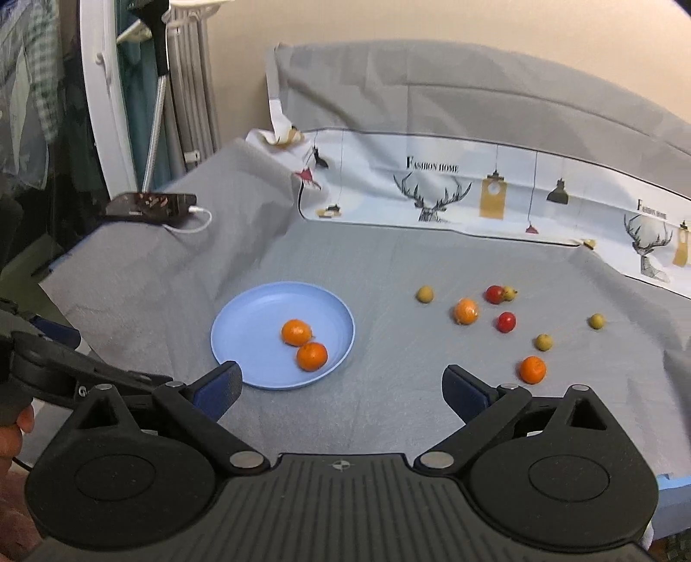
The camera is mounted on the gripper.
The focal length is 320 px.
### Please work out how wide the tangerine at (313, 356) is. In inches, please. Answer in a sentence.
Measured across, the tangerine at (313, 356) comes to 1.5 in.

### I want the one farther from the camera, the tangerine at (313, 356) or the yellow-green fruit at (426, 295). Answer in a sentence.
Comparing how far the tangerine at (313, 356) and the yellow-green fruit at (426, 295) are from the camera, the farther is the yellow-green fruit.

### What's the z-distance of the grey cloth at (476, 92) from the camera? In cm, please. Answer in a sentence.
Looking through the camera, the grey cloth at (476, 92) is about 59.7 cm away.

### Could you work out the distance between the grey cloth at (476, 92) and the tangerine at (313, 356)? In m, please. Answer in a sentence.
Going straight from the grey cloth at (476, 92) to the tangerine at (313, 356) covers 0.664 m.

